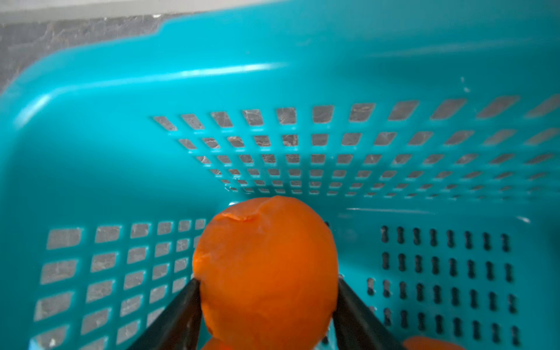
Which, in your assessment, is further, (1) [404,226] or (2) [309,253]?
(1) [404,226]

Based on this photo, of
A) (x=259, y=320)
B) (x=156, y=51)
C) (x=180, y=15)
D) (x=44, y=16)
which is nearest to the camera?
(x=156, y=51)

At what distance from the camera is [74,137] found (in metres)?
0.06

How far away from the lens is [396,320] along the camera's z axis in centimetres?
11.9

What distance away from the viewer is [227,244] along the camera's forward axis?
8.0cm

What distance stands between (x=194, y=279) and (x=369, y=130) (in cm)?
9.2

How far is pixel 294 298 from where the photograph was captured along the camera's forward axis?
0.07m

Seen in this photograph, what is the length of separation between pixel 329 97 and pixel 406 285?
0.13 metres

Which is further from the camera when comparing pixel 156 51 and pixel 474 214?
pixel 474 214

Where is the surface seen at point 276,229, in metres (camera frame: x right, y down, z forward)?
(0.002, 0.020, 0.077)

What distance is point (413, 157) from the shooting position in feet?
0.25

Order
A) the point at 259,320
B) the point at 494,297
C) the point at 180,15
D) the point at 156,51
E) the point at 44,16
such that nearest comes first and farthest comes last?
the point at 156,51 → the point at 259,320 → the point at 494,297 → the point at 180,15 → the point at 44,16

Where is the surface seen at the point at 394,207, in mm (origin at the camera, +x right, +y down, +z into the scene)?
(80, 19, 126)

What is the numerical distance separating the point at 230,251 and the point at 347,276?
0.290 feet

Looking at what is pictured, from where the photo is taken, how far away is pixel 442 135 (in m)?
0.06

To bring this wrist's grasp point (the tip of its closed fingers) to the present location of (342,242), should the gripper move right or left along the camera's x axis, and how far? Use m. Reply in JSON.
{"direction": "right", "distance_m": 0.047}

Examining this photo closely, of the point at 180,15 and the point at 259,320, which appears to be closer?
the point at 259,320

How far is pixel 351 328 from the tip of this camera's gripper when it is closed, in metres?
0.04

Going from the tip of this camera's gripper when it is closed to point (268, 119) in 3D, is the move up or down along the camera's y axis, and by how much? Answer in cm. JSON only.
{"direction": "up", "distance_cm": 6.6}

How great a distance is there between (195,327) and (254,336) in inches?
1.25

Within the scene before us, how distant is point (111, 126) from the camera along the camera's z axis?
2.47 inches

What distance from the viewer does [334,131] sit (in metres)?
0.06

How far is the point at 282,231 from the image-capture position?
77 millimetres

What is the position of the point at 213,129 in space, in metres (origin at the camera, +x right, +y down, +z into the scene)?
(-0.019, -0.014, 0.067)

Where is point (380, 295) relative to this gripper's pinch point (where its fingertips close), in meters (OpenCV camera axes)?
(0.068, 0.019, 0.027)

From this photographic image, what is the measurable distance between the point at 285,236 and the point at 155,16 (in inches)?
9.39

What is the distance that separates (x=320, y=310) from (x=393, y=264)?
7.6cm
